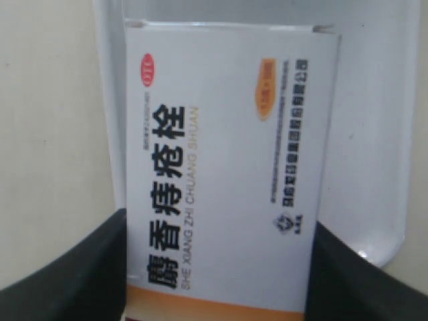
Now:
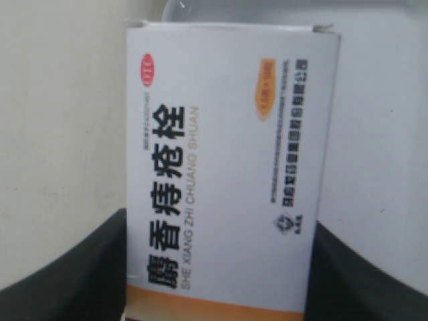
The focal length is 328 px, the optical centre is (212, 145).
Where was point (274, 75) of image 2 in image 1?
moved
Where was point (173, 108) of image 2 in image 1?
moved
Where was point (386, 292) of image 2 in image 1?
on the gripper
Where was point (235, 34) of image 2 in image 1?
moved
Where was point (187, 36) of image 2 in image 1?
moved
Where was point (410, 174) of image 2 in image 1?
[381, 95]
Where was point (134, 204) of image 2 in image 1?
moved
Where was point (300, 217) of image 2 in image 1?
moved
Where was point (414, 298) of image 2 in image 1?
on the gripper
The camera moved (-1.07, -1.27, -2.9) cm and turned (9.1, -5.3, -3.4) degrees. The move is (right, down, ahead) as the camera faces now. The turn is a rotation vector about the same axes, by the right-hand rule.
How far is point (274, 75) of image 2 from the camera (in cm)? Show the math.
Same point in image 1: it moved, so can't triangulate
Depth by eye: about 8.8 cm
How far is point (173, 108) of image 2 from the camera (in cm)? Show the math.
Same point in image 1: it moved, so can't triangulate
Depth by eye: about 9.3 cm
